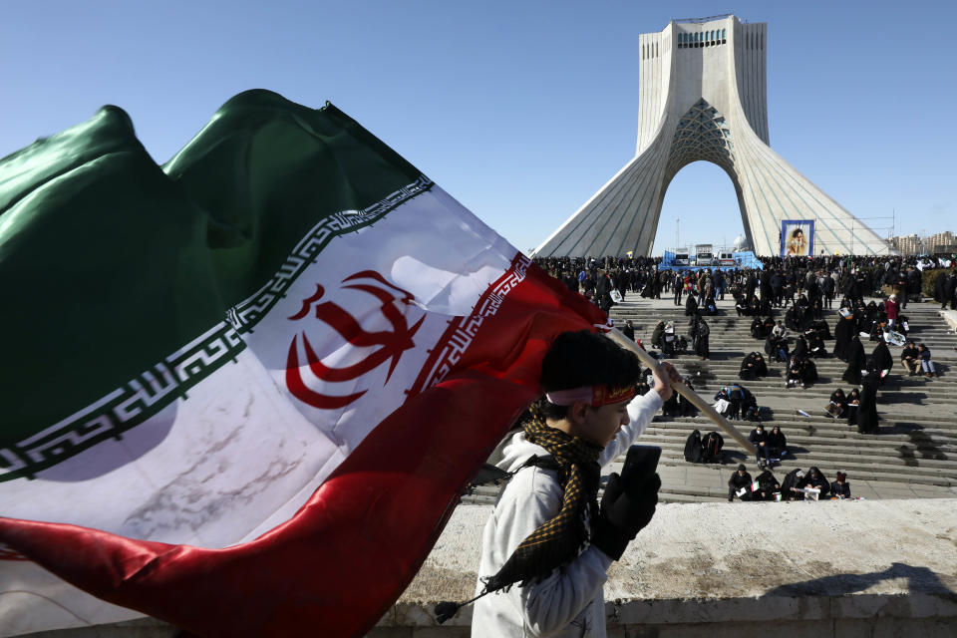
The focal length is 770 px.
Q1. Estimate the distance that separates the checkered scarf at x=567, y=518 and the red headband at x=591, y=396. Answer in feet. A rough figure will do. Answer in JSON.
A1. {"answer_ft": 1}

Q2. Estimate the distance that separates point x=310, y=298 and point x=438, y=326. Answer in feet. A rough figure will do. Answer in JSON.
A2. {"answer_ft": 1}

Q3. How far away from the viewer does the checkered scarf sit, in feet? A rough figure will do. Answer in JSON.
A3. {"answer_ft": 5}

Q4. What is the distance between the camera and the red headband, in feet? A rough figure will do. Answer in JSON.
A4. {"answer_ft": 5}

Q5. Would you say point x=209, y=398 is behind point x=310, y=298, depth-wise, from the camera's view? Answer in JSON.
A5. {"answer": false}

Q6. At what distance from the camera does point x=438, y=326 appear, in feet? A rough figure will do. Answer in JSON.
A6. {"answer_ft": 7}

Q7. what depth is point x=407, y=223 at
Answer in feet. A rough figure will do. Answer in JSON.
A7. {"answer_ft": 7}

